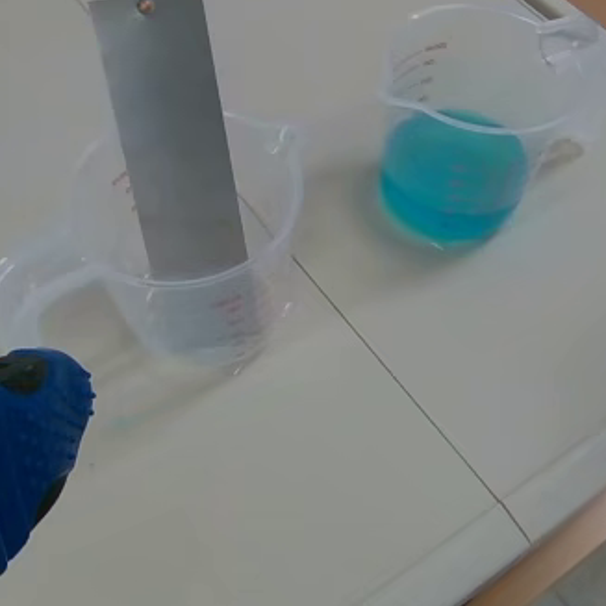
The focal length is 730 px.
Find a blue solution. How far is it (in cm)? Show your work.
Location: (454, 180)
Opposite edges: (382, 166), (517, 199)
Apparent size = sqrt((517 - 382)^2 + (199 - 166)^2) = 139 px
Physical size ≈ 7.0 cm
Distance = focal length * physical size / apparent size = 730 * 7.0 / 139 = 36.8 cm
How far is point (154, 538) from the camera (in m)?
0.302
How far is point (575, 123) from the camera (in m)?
0.418
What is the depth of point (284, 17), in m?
0.477
